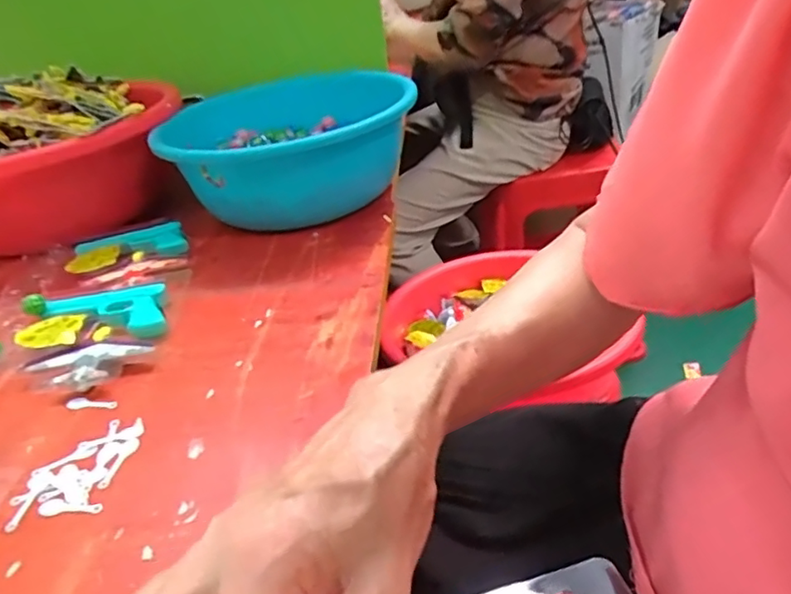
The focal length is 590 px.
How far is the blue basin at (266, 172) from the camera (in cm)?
65.0
